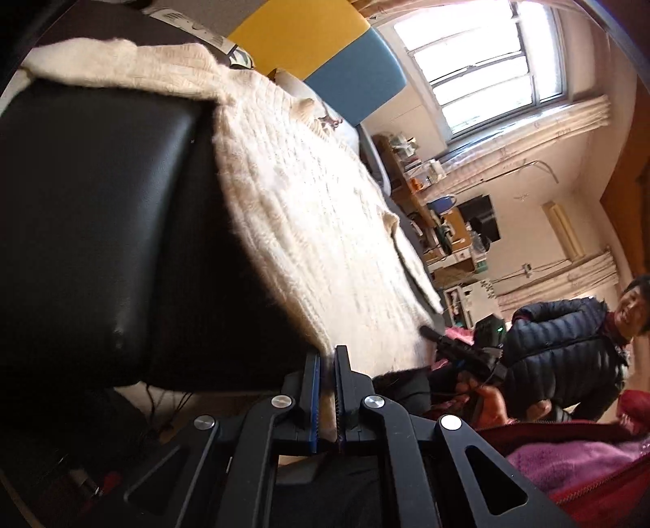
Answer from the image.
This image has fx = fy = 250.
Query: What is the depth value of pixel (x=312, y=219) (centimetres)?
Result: About 28.2 centimetres
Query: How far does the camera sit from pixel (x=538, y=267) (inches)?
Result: About 90.9 inches
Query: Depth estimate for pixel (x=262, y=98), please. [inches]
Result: About 12.2 inches
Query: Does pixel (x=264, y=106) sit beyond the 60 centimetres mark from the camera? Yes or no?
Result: No
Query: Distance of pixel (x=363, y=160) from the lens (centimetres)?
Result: About 100.2 centimetres
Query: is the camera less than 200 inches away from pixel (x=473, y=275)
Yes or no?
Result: Yes
